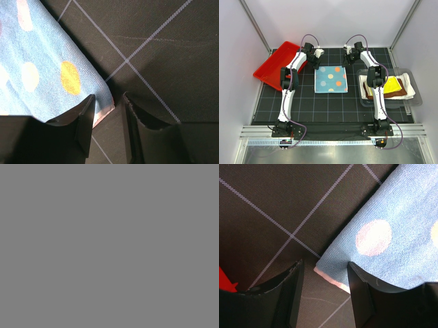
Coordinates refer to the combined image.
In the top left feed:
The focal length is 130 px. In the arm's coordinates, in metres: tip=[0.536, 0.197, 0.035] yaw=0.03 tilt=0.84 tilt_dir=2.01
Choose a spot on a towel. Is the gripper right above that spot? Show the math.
Towel: at (45, 61)
Where the gripper would land: (109, 97)
Error right in the picture ≈ -0.106 m
Error up in the picture ≈ 0.040 m
Picture right, in the arm's axes = (cos(yaw), sin(yaw)) = (cos(0.03), sin(0.03)) = (1.000, 0.030)
Picture up, in the arm's axes = (-sin(yaw), cos(yaw)) = (-0.030, 1.000)
Move = error right × picture right + error up × picture up = -0.106 × (1.000, 0.030) + 0.040 × (-0.030, 1.000) = (-0.107, 0.037) m
Target = tip + move = (0.536, 0.197) + (-0.107, 0.037) = (0.429, 0.234) m
Distance to move = √((-0.107)² + 0.037²) = 0.113 m
Lined up (within 0.02 m)? 0.113 ≥ 0.02, so no
